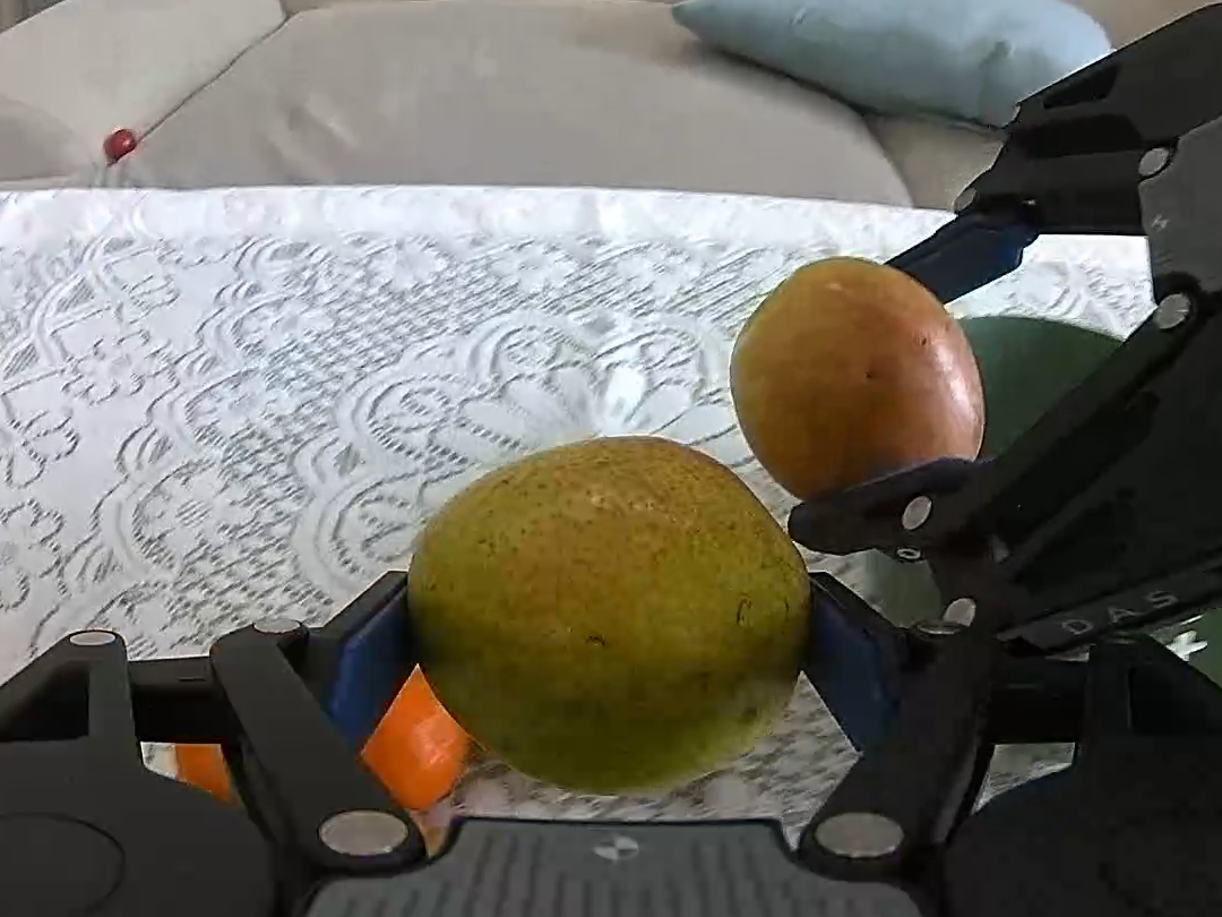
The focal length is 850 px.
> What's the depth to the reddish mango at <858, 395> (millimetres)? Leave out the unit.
177
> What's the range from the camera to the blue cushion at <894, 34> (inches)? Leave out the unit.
29
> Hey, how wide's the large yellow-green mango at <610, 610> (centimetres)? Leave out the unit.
6
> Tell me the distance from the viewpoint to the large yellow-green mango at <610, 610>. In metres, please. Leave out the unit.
0.11
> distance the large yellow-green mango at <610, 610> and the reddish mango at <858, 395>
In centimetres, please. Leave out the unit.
9
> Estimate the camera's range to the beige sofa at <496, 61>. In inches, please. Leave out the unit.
31
